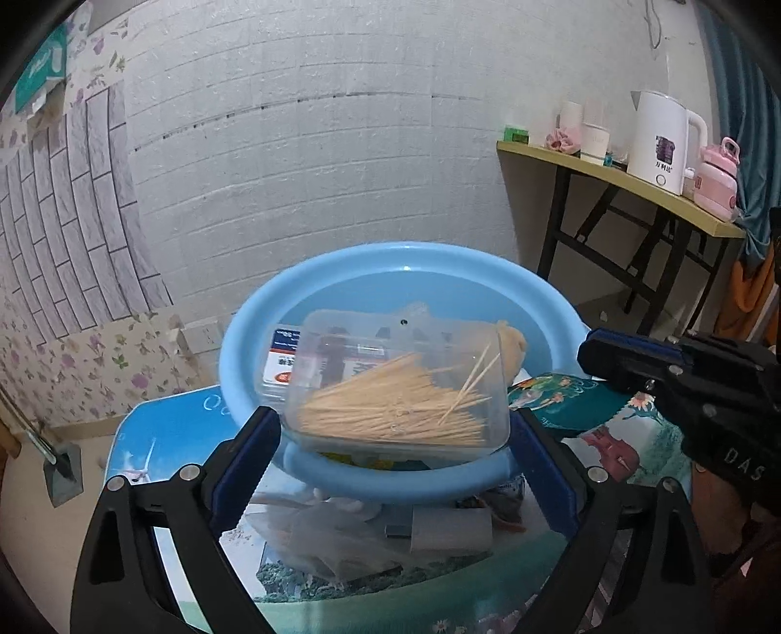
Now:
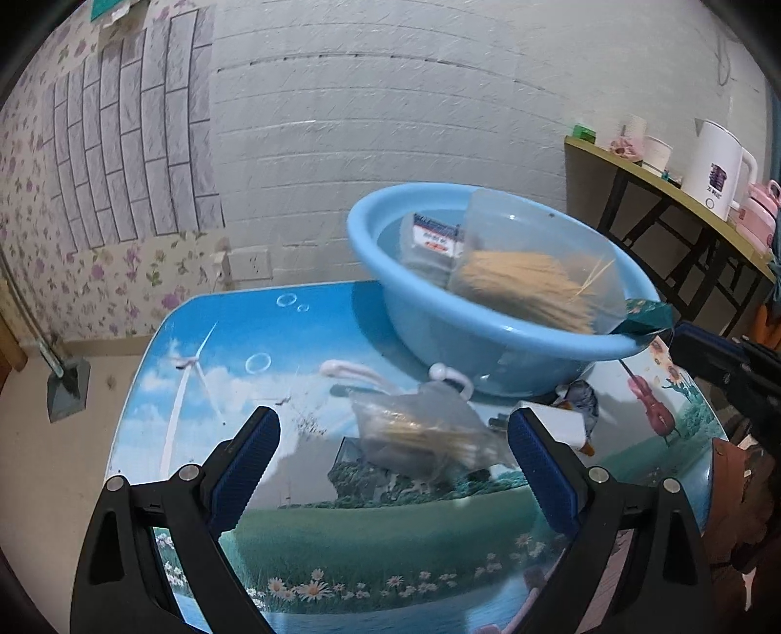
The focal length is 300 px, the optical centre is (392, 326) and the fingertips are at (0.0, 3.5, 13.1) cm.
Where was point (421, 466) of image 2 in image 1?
[324, 571]
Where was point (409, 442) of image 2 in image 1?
[307, 553]
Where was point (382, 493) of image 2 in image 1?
[302, 590]
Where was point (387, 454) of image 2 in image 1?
[295, 561]
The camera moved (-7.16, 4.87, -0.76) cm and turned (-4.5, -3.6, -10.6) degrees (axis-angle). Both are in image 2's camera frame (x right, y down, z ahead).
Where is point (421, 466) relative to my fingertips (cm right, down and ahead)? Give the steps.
In image 1: (324, 571)
Lens distortion: too large to triangulate
Depth ≈ 15.7 cm
Right of the camera ≈ 1.7 cm
Down from the camera ≈ 8.0 cm
Offset = (right, down, depth) − fingertips = (1.7, 8.0, 15.7) − (0.0, 3.5, 13.1) = (1.7, 4.5, 2.6) cm
Between the fingers? no
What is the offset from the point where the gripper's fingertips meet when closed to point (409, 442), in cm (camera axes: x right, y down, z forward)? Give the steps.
In image 1: (307, 553)
Lens distortion: too large to triangulate
Depth ≈ 15.3 cm
Right of the camera ≈ 0.9 cm
Down from the camera ≈ 6.3 cm
Offset = (right, down, depth) − fingertips = (0.9, 6.3, 15.3) − (0.0, 3.5, 13.1) = (0.9, 2.8, 2.2) cm
Between the fingers? no
